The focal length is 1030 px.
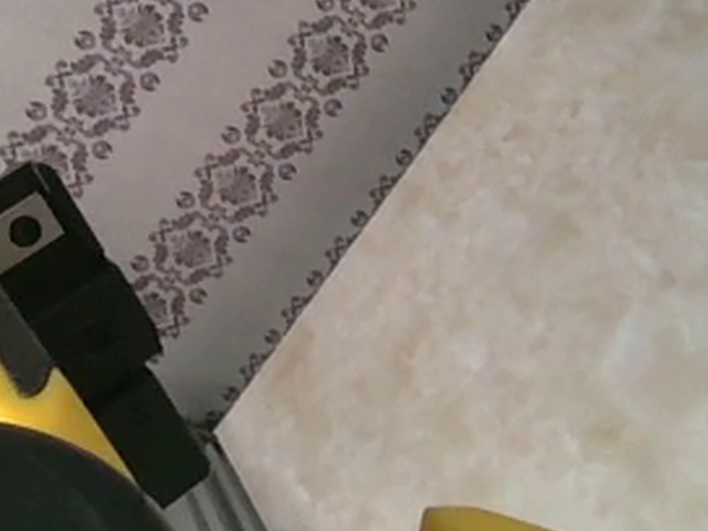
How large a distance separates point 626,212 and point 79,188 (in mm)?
371

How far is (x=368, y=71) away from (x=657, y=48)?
0.753 feet

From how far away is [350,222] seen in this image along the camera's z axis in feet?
2.714

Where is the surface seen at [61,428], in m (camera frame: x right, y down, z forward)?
(-0.035, 0.020, 0.122)

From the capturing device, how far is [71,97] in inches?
27.17

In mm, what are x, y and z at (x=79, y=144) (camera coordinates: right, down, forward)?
(-195, -86, 707)

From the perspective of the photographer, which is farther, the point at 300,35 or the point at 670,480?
the point at 300,35

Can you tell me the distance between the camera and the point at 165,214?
75.7 centimetres

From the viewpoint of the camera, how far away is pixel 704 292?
0.526 meters

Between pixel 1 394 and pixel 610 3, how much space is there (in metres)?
0.610

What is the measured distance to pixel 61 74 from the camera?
26.75 inches

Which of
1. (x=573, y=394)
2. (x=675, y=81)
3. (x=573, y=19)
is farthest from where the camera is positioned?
(x=573, y=19)

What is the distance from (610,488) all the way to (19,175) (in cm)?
39.8

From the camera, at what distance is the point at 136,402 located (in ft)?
0.620

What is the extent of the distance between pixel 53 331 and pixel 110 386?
15 millimetres

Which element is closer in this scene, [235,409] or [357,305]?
[357,305]

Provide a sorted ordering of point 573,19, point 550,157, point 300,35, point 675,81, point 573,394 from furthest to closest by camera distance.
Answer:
point 300,35
point 573,19
point 550,157
point 675,81
point 573,394

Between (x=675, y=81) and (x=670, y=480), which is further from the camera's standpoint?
(x=675, y=81)

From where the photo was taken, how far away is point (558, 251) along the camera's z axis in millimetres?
607

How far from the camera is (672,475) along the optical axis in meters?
0.496

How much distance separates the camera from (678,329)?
528 millimetres

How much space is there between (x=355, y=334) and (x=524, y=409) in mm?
164

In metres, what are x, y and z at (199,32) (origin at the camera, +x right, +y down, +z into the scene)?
(-0.110, -0.165, 0.710)
